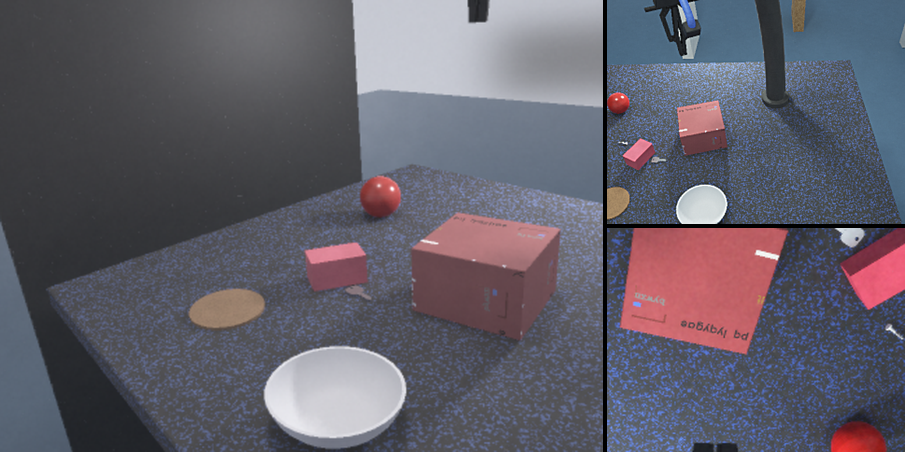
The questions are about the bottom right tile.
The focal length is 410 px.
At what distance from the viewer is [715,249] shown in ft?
1.131

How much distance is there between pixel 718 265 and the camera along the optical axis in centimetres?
35.2

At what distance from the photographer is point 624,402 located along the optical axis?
50.6 cm

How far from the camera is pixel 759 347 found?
48.6 centimetres

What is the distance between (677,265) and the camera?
34.8 cm

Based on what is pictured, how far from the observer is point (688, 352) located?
0.480 m

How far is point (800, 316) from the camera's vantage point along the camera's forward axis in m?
0.472

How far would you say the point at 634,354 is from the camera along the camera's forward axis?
474mm
